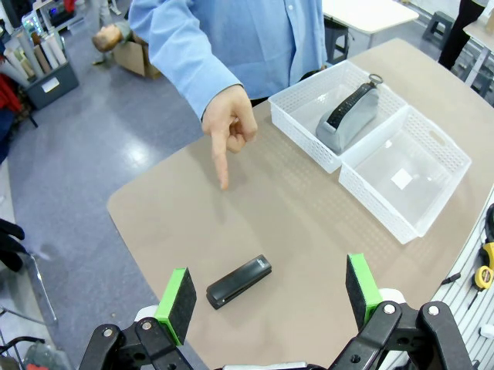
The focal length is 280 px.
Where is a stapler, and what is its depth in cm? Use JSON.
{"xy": [238, 281], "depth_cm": 43.3}
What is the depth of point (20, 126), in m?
2.033
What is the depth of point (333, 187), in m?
0.568
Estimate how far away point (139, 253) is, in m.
0.501
